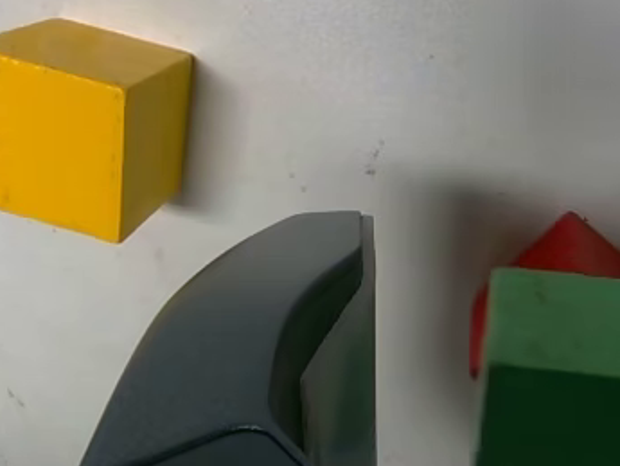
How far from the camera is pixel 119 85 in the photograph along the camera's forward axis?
0.164m

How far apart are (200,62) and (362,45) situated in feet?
0.144

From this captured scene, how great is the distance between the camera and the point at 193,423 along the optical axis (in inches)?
3.05

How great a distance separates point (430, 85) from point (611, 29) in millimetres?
45

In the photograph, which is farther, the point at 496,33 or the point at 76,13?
the point at 76,13

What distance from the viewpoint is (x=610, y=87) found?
17.2cm

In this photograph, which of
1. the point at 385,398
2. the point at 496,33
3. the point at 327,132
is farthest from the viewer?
the point at 385,398

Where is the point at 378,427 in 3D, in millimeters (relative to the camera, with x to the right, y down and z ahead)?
(23, 66, 232)

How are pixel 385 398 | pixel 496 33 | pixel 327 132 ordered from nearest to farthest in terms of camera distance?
pixel 496 33, pixel 327 132, pixel 385 398

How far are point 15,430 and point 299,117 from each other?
17.5 centimetres

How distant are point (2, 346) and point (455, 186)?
17.2 centimetres

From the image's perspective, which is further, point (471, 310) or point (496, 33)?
point (471, 310)

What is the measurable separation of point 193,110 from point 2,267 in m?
0.093

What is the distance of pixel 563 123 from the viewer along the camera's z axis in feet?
0.585

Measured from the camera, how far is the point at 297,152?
199mm

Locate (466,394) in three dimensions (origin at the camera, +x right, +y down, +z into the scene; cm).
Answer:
(5.0, 5.2, 21.9)

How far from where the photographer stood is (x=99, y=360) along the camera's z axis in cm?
24.8

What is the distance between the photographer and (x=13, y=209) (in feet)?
0.596

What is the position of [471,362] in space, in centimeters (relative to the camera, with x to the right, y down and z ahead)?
(4.9, 3.9, 20.6)

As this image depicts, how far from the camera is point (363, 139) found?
0.633ft

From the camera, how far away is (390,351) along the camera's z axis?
0.218 m

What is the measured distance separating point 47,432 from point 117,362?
52 mm

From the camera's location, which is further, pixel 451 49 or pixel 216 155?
pixel 216 155
